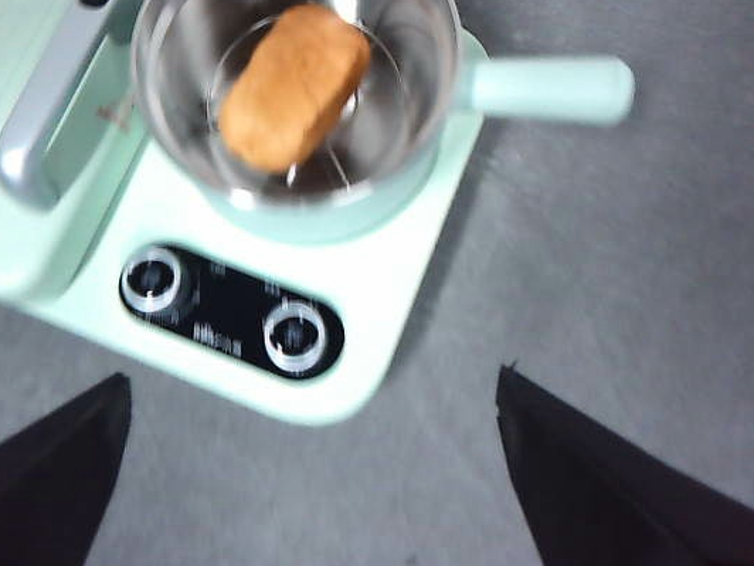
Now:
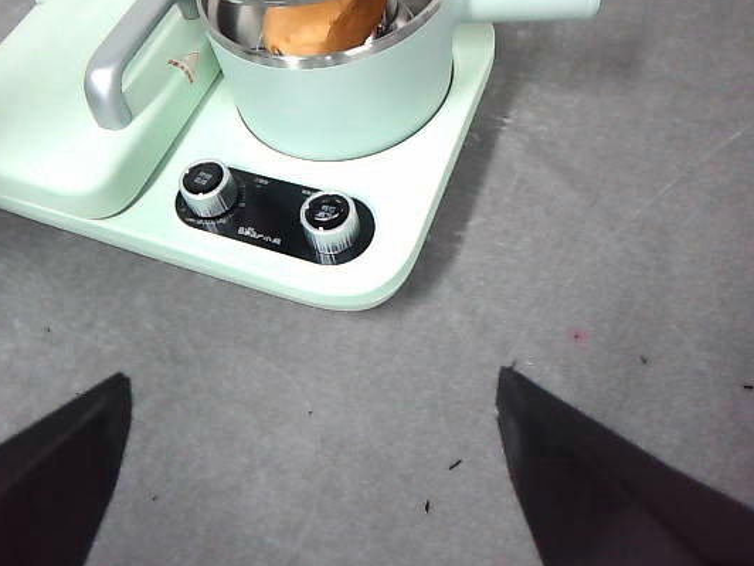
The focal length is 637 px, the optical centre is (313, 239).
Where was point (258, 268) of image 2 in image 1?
[217, 383]
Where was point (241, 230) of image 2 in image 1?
[197, 331]
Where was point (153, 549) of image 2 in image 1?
out of view
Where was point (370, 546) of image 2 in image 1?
out of view
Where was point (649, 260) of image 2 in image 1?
[620, 355]
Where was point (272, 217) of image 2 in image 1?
[231, 321]
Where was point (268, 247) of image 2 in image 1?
[228, 355]
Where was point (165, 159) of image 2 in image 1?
[100, 228]
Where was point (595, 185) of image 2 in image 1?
[578, 257]
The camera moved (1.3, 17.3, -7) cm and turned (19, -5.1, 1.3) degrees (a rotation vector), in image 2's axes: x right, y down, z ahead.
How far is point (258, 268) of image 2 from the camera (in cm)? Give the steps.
In image 1: (217, 383)
Lens distortion: small
Corrected for the turn = (217, 383) rotated by (-19, 5.1, -1.3) degrees = (272, 632)
Shift in y = 632 − 268 = 364 px
Pixels from centre = 632 − 239 = 393 px
Depth = (focal length × move down − pixels from centre × move ahead) / shift = (637 × 17.3 − 393 × (-7)) / 364 = (11020.1 − (-2751)) / 364 = 13771.1 / 364 = 37.8 cm
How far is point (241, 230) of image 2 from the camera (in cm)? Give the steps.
In image 1: (197, 331)
Lens distortion: small
Corrected for the turn = (197, 331) rotated by (-19, 5.1, -1.3) degrees = (251, 566)
Shift in y = 566 − 230 = 336 px
Pixels from centre = 566 − 239 = 327 px
Depth = (focal length × move down − pixels from centre × move ahead) / shift = (637 × 17.3 − 327 × (-7)) / 336 = (11020.1 − (-2289)) / 336 = 13309.1 / 336 = 39.6 cm
